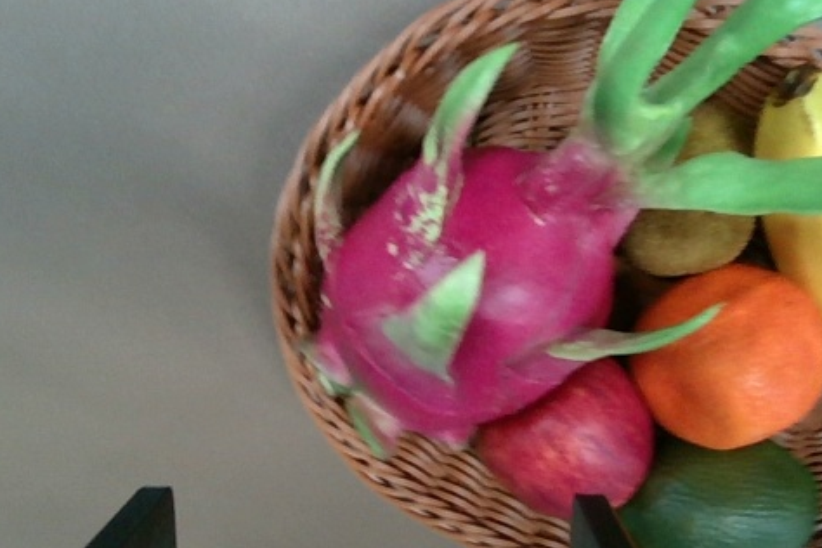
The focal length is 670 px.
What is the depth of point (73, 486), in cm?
38.7
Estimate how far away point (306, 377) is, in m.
0.28
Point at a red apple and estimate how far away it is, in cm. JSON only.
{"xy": [581, 439], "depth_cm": 25.6}
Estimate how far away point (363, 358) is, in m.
0.23
